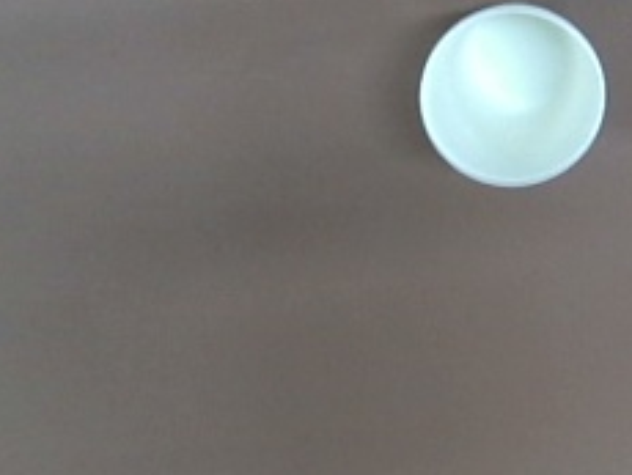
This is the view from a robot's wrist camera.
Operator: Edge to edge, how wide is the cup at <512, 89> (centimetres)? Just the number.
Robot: 7.7
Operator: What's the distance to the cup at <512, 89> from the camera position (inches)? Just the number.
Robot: 18.5
